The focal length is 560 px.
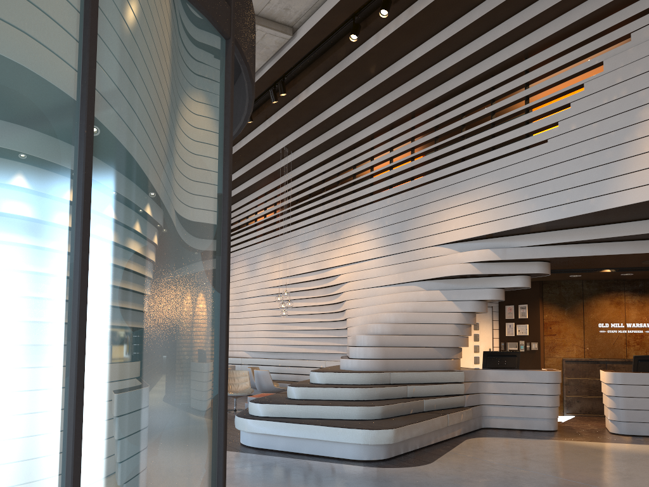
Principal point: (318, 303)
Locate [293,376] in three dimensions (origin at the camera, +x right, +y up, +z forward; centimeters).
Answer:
(-61, -176, 1360)

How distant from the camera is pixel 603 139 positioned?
657 cm

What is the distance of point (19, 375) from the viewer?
1287mm

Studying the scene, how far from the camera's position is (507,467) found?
5932mm

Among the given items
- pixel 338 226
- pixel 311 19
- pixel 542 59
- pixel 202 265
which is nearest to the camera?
pixel 202 265

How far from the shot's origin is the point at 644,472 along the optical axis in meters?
5.75

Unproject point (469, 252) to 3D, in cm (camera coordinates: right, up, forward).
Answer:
(226, 76, 833)

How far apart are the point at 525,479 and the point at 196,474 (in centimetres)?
450

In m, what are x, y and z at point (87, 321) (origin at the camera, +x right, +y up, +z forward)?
(-0.59, -0.04, 1.42)

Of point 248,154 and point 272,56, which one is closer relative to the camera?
point 272,56

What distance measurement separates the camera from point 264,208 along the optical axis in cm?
1477

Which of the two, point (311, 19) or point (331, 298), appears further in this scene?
point (331, 298)

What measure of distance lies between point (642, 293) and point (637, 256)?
3013 mm

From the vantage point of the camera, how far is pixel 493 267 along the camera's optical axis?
824 cm

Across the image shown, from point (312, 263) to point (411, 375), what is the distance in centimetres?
490

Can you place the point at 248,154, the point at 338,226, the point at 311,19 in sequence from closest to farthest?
the point at 311,19, the point at 338,226, the point at 248,154

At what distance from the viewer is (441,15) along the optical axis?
7.61 metres

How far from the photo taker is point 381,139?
10403mm

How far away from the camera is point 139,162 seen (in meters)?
1.58

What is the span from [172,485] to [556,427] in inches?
319

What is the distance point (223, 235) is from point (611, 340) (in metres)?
10.2

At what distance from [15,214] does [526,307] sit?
10665mm

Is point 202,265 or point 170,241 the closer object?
point 170,241
